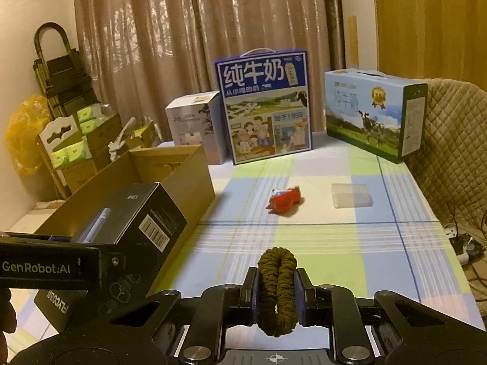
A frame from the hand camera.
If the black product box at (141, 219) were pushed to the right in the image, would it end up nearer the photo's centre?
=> yes
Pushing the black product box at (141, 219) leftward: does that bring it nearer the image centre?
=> no
